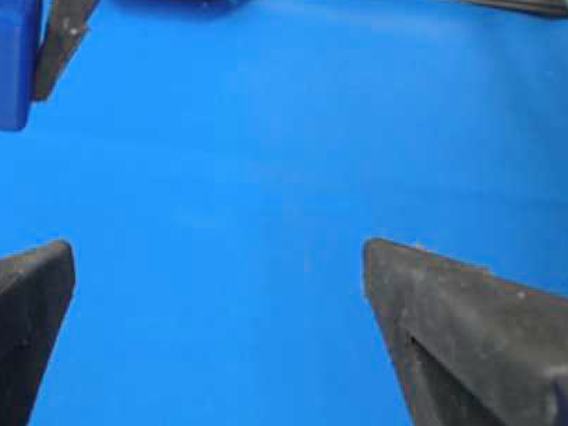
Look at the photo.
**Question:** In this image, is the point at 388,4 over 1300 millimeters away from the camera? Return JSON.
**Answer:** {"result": false}

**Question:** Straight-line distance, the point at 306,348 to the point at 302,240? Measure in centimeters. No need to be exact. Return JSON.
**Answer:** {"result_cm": 8}

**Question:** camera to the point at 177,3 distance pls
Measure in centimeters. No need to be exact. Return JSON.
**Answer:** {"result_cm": 71}

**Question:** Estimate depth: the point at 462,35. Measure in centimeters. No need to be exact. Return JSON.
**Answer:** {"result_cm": 75}

